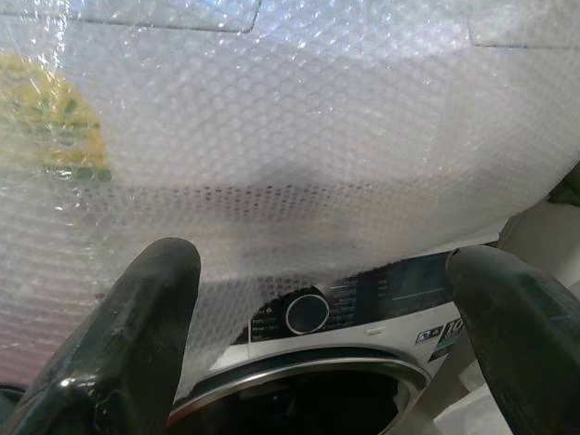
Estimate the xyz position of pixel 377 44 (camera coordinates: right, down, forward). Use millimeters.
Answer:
(51, -101, 214)

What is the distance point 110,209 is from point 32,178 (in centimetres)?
4.5

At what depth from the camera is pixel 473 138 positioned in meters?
0.272

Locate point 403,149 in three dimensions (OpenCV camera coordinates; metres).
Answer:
(0.080, -0.047, 0.259)

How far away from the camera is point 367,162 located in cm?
25.8

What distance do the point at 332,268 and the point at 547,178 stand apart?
23.6cm

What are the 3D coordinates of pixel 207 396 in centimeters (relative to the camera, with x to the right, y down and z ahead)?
(-8.9, 19.5, 40.1)

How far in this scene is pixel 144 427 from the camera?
6.6 cm

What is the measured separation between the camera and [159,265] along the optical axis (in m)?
0.078

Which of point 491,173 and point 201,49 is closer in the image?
point 201,49

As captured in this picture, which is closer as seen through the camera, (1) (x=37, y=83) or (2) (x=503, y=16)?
(1) (x=37, y=83)

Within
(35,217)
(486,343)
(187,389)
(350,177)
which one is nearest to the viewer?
(486,343)

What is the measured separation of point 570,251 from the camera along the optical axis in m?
0.489

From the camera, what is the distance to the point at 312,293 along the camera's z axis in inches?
14.56

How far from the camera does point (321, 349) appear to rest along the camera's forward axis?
0.435 meters

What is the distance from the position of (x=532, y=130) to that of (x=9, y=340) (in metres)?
0.408

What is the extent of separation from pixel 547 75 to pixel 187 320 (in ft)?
0.992

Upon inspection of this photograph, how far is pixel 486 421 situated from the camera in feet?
1.600

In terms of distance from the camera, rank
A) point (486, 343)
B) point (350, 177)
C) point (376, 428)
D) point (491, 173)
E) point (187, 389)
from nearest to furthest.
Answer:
point (486, 343) < point (350, 177) < point (491, 173) < point (187, 389) < point (376, 428)

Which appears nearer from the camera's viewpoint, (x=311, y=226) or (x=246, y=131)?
(x=246, y=131)

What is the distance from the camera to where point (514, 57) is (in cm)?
24.4

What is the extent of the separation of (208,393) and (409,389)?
0.313 m

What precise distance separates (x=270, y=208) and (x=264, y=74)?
0.324 feet
